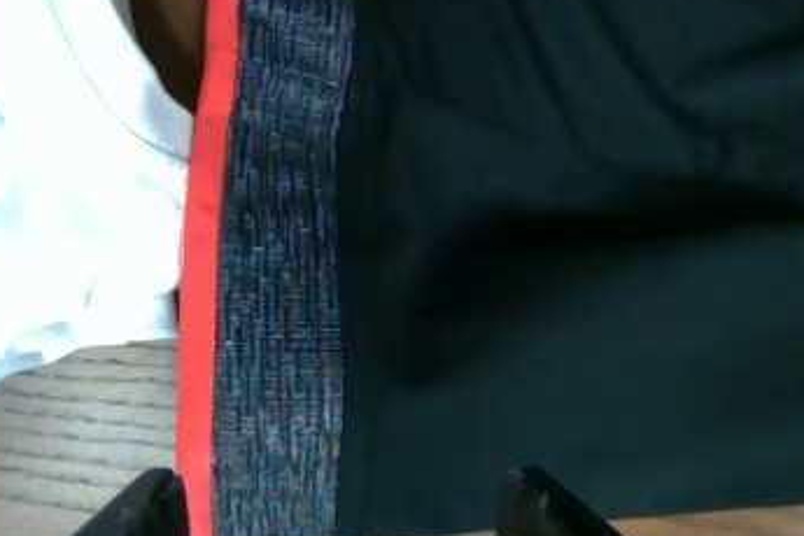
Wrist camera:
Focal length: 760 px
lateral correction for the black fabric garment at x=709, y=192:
Right: 13 cm.
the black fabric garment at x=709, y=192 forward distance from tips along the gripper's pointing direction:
18 cm.
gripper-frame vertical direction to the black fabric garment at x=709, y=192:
Down.
